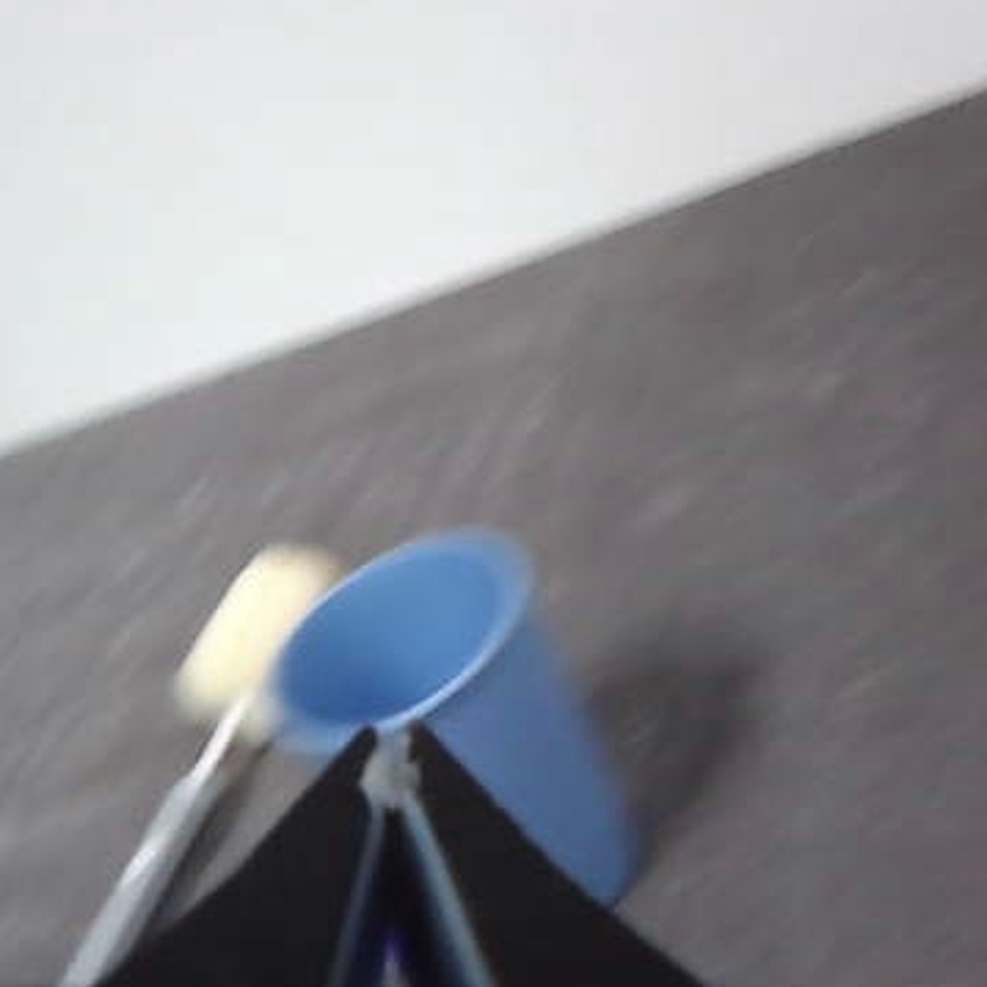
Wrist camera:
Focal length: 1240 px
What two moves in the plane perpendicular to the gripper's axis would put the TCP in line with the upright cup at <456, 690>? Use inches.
Go 0.6 inches right and 3.1 inches down.
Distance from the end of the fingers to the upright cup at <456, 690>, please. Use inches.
That's about 6.9 inches.
